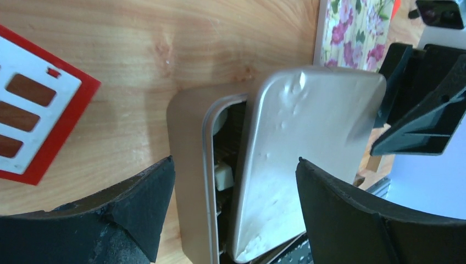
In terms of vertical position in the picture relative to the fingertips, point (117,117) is further up.
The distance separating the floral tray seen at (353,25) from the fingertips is 327 mm.
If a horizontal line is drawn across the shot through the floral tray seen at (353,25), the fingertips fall below it.
